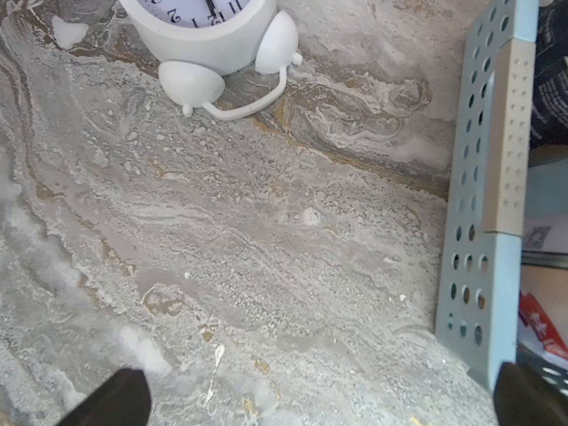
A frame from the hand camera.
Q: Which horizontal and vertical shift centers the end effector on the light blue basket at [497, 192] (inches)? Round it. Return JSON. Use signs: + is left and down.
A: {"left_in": -3, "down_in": -1}
